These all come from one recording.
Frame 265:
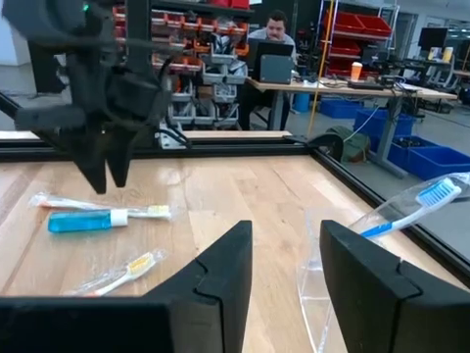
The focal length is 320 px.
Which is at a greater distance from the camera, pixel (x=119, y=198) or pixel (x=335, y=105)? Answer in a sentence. Between pixel (x=119, y=198) and pixel (x=335, y=105), the greater distance from the camera belongs to pixel (x=335, y=105).
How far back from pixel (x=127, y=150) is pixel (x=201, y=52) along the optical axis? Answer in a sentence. Pixel (x=201, y=52) is more remote from the camera than pixel (x=127, y=150) by 1.69 meters.
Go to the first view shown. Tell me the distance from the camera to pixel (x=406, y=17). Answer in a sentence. The camera sees pixel (x=406, y=17) at a depth of 4.41 meters.
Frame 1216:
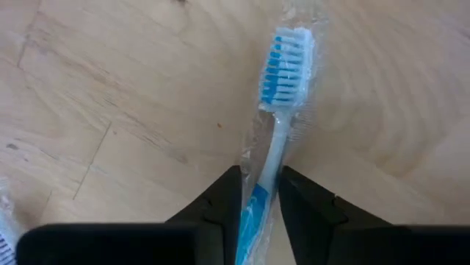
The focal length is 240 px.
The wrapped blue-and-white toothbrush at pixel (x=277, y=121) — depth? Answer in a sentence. The camera's distance to the wrapped blue-and-white toothbrush at pixel (x=277, y=121) comes out to 0.09 meters.
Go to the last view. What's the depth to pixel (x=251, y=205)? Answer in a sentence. From the lens, pixel (x=251, y=205) is about 0.10 meters away.
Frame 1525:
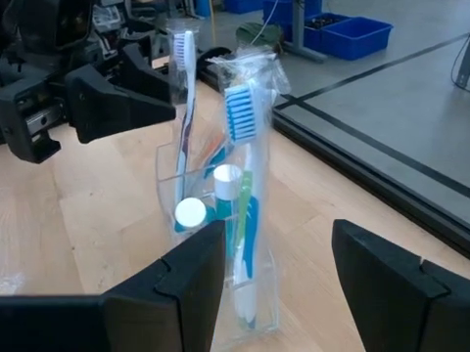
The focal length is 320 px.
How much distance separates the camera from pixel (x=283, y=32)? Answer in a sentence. From the viewpoint of this photo, pixel (x=283, y=32) is 2.97 meters away.
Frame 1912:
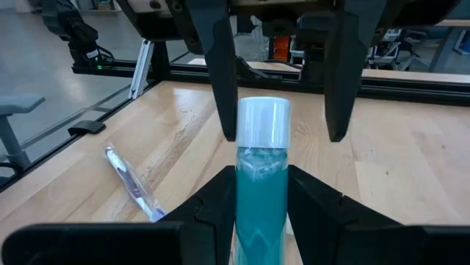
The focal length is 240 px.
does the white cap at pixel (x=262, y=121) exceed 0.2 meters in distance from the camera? No.
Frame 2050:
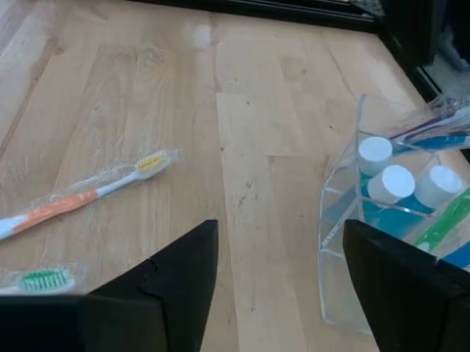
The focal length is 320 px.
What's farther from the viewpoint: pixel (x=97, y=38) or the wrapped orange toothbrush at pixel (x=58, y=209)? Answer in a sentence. Between pixel (x=97, y=38) and the wrapped orange toothbrush at pixel (x=58, y=209), the one lying at greater depth is pixel (x=97, y=38).
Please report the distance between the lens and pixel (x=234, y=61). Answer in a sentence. The camera depth at pixel (x=234, y=61) is 0.42 meters.
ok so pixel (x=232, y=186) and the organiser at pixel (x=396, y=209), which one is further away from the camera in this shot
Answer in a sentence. Of the two, pixel (x=232, y=186) and the organiser at pixel (x=396, y=209), the farther is pixel (x=232, y=186).
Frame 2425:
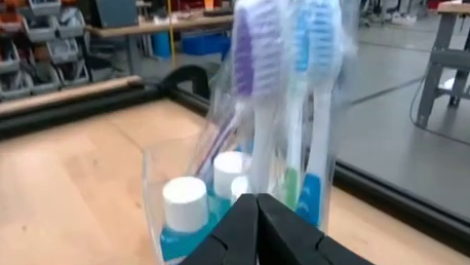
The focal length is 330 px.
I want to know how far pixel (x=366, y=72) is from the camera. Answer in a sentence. In camera coordinates, pixel (x=366, y=72) has a depth of 3.75 meters.
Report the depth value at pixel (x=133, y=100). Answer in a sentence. Pixel (x=133, y=100) has a depth from the camera of 0.55 meters.
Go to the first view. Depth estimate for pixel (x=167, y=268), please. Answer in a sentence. Pixel (x=167, y=268) sits 0.36 meters from the camera.
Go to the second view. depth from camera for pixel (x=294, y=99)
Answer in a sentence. The estimated depth of pixel (x=294, y=99) from the camera is 0.09 meters.
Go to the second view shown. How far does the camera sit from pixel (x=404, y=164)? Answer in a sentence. The z-distance from the camera to pixel (x=404, y=164) is 0.11 meters.
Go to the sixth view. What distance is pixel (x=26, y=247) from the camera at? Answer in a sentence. The estimated depth of pixel (x=26, y=247) from the camera is 0.26 meters.
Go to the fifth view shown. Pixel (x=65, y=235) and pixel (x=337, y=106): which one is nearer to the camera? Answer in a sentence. Pixel (x=65, y=235) and pixel (x=337, y=106) differ in depth, and the closer of them is pixel (x=65, y=235).
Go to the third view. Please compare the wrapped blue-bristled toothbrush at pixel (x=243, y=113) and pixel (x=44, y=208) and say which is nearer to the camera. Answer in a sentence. Out of the wrapped blue-bristled toothbrush at pixel (x=243, y=113) and pixel (x=44, y=208), closest to the camera is the wrapped blue-bristled toothbrush at pixel (x=243, y=113).
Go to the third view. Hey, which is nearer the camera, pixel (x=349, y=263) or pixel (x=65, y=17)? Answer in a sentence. Between pixel (x=349, y=263) and pixel (x=65, y=17), the one closer to the camera is pixel (x=349, y=263).
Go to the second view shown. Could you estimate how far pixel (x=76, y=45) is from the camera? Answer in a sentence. Measured from the camera, pixel (x=76, y=45) is 0.10 meters away.
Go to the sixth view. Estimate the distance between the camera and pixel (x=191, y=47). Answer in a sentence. Looking through the camera, pixel (x=191, y=47) is about 3.87 meters away.
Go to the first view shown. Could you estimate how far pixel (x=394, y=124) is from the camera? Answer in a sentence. The camera's distance to pixel (x=394, y=124) comes out to 2.79 meters.
